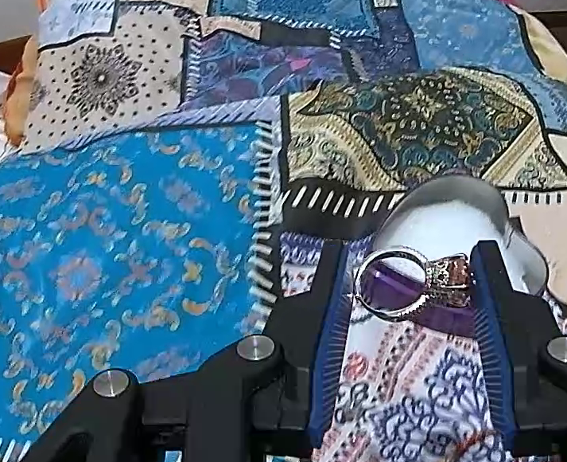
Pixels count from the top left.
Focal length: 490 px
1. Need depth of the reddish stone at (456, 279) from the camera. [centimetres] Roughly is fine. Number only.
15
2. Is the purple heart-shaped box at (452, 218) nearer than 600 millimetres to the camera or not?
Yes
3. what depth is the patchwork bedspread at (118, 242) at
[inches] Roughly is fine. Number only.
12
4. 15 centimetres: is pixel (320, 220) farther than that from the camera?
Yes
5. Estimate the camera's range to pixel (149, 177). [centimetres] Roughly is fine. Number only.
34
